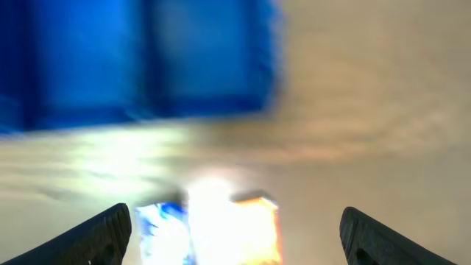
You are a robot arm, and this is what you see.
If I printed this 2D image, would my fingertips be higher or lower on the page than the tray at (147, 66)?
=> lower
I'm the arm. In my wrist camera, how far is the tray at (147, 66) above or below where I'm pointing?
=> 3.1 centimetres up
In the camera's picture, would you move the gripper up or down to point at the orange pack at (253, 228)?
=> down
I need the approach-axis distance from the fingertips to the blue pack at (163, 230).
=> 9.3 centimetres
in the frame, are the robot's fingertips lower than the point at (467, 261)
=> no
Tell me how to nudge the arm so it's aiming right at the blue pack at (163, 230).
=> 6.9 centimetres to the left / 11.3 centimetres down
